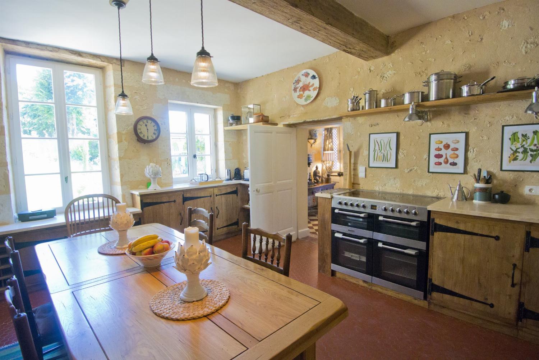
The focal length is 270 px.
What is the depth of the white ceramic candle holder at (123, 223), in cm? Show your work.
Edges: (126, 204), (115, 247)
True size ≈ 31.6 cm
Apparent size = √((126 - 115)² + (247 - 204)²) = 44 px
Depth = focal length · true size / apparent size = 270 · 31.6 / 44 = 193.9 cm
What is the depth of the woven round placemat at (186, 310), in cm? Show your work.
Edges: (149, 305), (230, 295)
True size ≈ 36.1 cm
Apparent size = √((230 - 149)² + (305 - 295)²) = 82 px
Depth = focal length · true size / apparent size = 270 · 36.1 / 82 = 118.9 cm
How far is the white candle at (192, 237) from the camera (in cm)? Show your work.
Edges: (186, 227), (186, 249)
True size ≈ 9.7 cm
Apparent size = 249 - 227 = 22 px
Depth = focal length · true size / apparent size = 270 · 9.7 / 22 = 119.0 cm
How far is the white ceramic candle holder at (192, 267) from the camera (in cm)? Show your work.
Edges: (189, 227), (198, 300)
True size ≈ 33.3 cm
Apparent size = √((198 - 189)² + (300 - 227)²) = 74 px
Depth = focal length · true size / apparent size = 270 · 33.3 / 74 = 121.5 cm
